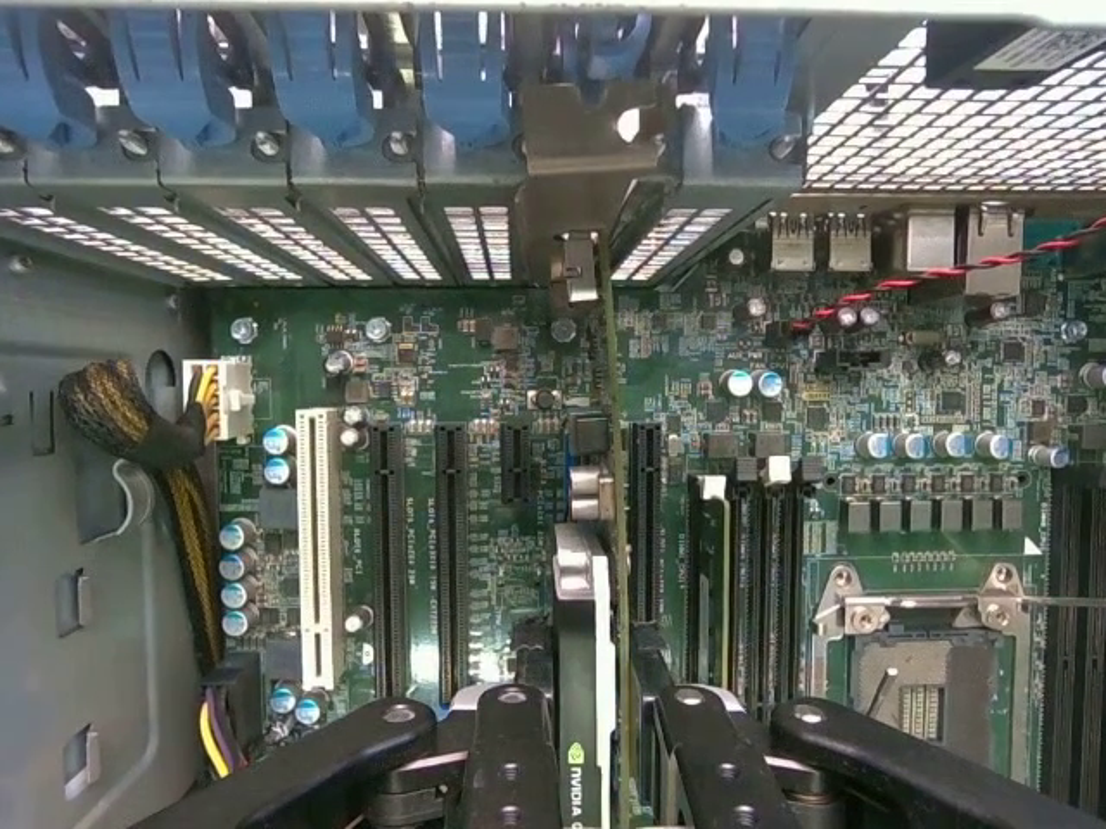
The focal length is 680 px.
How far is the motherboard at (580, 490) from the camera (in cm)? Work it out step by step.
Real size ≈ 27.6 cm
Edge pixels: (218, 472), (1052, 514)
Apparent size = √((1052 - 218)² + (514 - 472)²) = 835 px
Depth = focal length · real size / apparent size = 680 · 27.6 / 835 = 22.5 cm
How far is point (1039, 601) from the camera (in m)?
0.23
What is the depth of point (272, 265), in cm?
17.6
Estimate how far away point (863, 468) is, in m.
0.22
